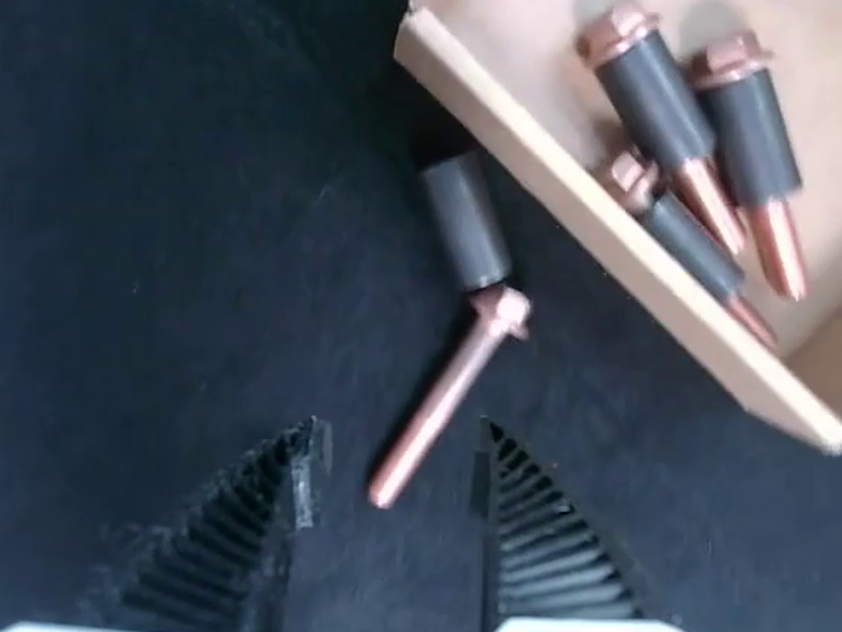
true length of the sleeve - 0.038 meters
less depth (the cardboard box vs the table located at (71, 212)) - The cardboard box
object width the sleeve - 0.016 meters
